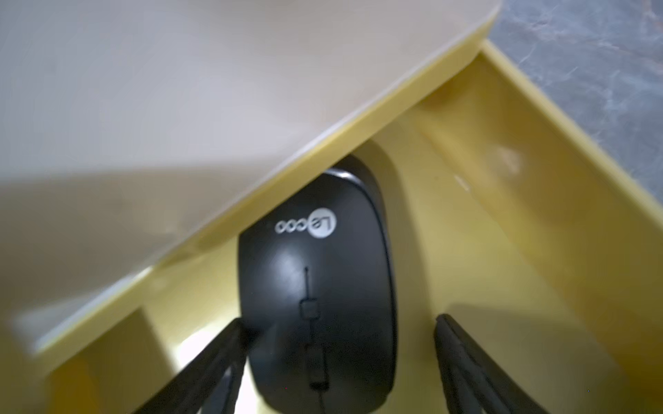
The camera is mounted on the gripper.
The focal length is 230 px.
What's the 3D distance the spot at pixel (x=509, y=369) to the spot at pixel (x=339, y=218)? 9.0 cm.
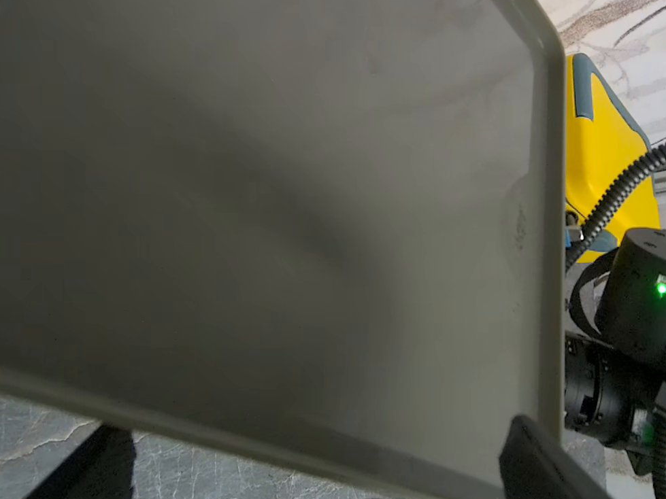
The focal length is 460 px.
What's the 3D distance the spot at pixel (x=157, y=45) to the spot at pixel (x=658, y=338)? 27.8 cm.
